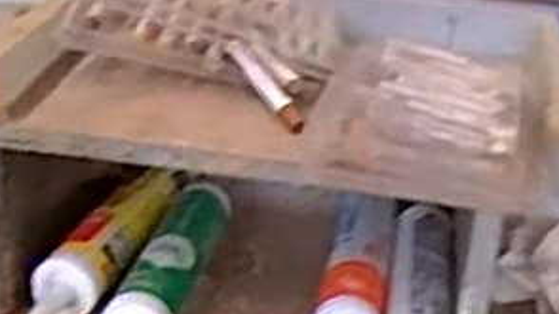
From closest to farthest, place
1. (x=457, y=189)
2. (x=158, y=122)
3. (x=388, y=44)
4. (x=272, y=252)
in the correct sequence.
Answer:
(x=457, y=189), (x=158, y=122), (x=388, y=44), (x=272, y=252)

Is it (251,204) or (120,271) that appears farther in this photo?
(251,204)

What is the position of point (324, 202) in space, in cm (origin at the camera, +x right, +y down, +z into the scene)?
(4.2, 4.3, 108.9)

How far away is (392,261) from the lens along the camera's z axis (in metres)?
0.919

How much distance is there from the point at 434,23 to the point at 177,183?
0.868 feet

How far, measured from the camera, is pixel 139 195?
1004 mm

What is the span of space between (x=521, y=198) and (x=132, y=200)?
37.0cm

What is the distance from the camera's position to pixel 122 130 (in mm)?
824

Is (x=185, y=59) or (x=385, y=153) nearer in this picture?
(x=385, y=153)

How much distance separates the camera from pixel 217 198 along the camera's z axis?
1034 mm

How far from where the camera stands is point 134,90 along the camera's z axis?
36.16 inches

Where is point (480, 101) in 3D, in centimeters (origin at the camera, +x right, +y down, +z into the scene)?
(14.1, -3.9, 81.2)

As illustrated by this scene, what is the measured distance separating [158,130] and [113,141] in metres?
0.035

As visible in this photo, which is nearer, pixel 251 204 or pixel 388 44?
pixel 388 44

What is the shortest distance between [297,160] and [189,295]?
19.3 cm

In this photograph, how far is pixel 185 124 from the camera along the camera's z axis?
854mm

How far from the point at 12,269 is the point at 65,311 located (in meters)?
0.075

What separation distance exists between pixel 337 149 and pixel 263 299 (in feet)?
0.814

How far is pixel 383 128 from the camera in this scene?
0.771 m

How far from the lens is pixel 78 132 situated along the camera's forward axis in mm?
821

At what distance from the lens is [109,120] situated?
0.836 m

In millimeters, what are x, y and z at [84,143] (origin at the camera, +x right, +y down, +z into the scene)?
(-136, -10, 830)

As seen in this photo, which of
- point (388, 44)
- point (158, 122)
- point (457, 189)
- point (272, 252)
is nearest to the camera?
point (457, 189)
